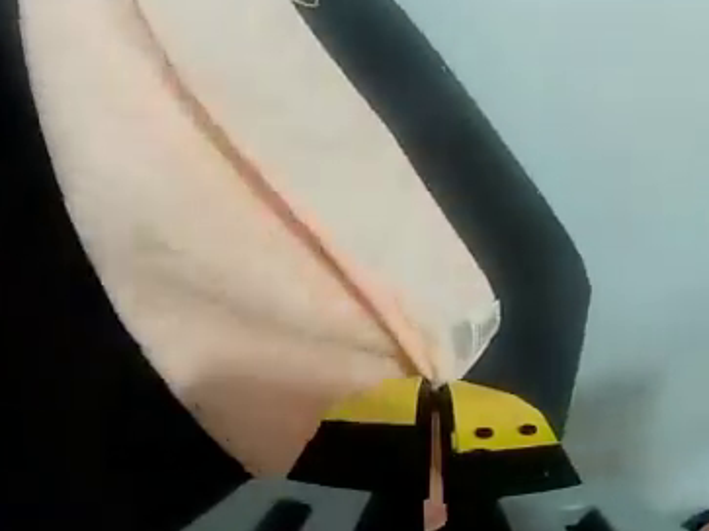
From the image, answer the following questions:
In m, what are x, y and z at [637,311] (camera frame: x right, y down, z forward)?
(0.420, 0.089, 0.517)

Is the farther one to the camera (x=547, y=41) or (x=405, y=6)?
(x=405, y=6)

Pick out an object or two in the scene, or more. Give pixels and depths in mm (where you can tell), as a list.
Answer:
- table [485,192]: 416 mm
- towel [211,155]

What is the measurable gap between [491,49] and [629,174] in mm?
272

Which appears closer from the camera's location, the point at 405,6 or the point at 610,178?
the point at 610,178

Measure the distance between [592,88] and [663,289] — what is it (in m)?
0.318

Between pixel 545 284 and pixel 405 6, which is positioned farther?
pixel 405 6

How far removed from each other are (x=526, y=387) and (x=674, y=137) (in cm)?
39.6

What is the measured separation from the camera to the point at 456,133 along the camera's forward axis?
1.443 feet

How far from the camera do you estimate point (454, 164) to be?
397mm

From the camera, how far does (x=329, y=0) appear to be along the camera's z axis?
38.8cm

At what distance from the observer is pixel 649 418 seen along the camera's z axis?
0.561m

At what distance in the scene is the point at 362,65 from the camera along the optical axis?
0.369 metres

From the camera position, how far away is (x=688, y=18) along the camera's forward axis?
322 mm

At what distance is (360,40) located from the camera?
15.55 inches

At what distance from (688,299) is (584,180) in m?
0.250

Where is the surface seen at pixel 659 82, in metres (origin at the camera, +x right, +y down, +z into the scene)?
(0.390, -0.228, 0.385)

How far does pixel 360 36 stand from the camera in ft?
1.316
